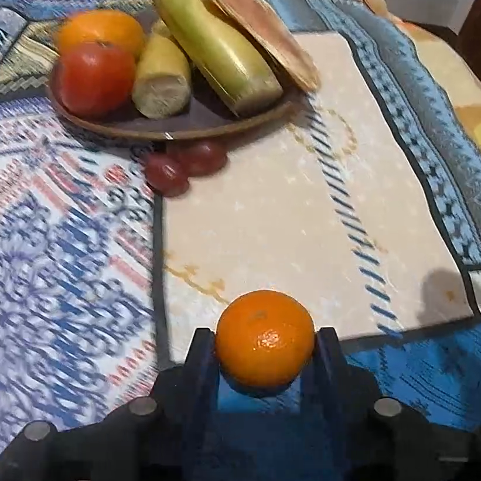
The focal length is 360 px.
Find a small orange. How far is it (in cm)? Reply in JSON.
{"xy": [265, 340], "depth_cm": 10.5}
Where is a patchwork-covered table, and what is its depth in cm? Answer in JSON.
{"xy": [3, 245], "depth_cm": 15.2}
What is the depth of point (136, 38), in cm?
20.7
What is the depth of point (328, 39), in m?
0.31
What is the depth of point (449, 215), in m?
0.21
